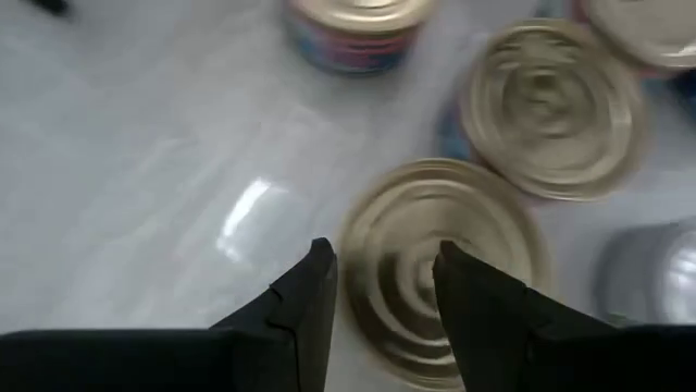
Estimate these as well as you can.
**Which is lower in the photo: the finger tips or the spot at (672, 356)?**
The spot at (672, 356) is lower in the photo.

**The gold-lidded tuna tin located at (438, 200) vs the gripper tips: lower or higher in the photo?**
The gold-lidded tuna tin located at (438, 200) is higher in the photo.

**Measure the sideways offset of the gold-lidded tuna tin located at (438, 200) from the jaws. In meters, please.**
0.025 m to the right, more or less.

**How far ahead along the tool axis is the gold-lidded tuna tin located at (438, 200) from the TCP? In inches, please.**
About 1.4 in.

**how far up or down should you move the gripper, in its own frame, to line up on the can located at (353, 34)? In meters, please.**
You'd move 0.072 m up.

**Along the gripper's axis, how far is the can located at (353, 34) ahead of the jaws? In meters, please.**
0.080 m in the pointing direction.

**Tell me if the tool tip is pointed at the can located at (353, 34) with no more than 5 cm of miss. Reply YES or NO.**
NO

